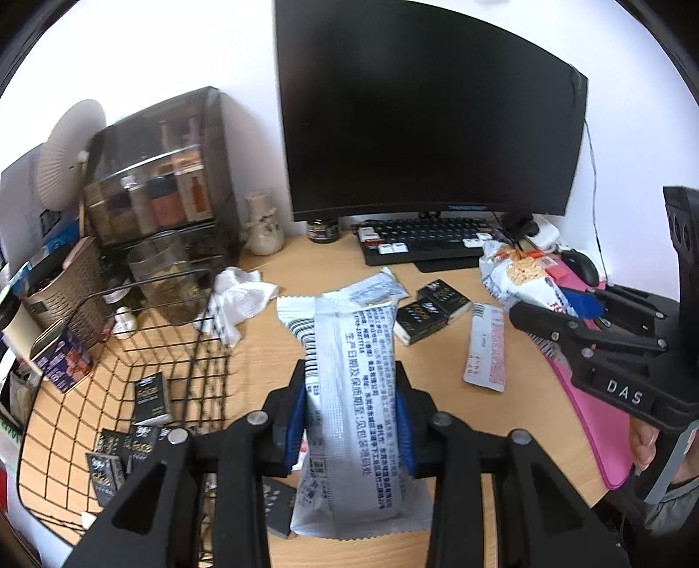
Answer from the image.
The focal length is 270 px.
Camera distance of the basket at (128,383)?
It's about 26.2 cm away.
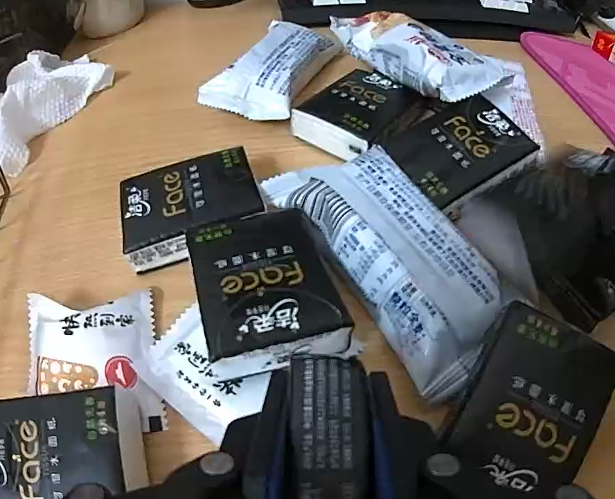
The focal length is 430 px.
Camera distance of the surface at (315,229)?
It's about 16.8 cm away.
